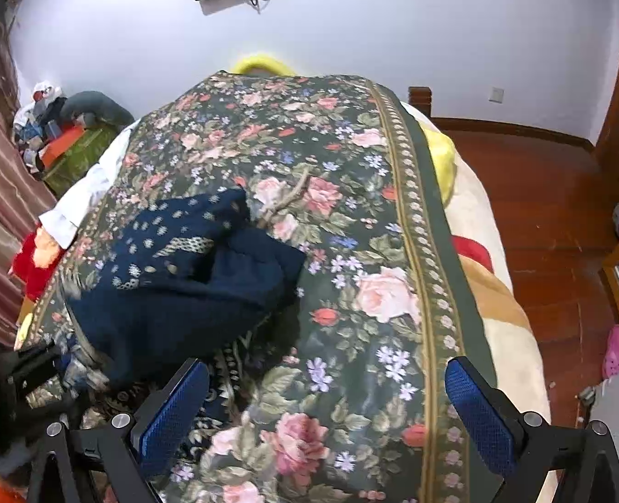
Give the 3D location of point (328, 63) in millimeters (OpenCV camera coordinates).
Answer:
(78, -937, 1177)

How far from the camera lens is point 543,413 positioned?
14.6 cm

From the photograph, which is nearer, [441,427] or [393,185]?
[441,427]

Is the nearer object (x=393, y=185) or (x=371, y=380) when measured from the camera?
(x=371, y=380)

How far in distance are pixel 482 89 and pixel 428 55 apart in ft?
1.193

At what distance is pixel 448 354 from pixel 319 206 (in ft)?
0.715

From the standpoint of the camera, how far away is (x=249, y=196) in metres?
0.360

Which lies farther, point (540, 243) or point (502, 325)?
point (540, 243)

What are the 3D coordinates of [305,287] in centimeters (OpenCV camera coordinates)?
(-0.4, 3.4, 26.5)

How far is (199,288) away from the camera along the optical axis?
198 mm

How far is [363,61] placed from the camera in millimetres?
1149

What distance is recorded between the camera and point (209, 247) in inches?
9.30

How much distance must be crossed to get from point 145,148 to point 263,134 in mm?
394

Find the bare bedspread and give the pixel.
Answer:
[369,288]

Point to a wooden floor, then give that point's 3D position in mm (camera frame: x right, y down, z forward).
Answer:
[543,206], at (1047, -235, 938)

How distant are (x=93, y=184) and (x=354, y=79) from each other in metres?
0.763

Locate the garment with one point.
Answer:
(177, 279)

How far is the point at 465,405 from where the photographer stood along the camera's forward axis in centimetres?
8.0

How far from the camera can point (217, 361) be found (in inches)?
8.22

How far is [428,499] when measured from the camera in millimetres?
126
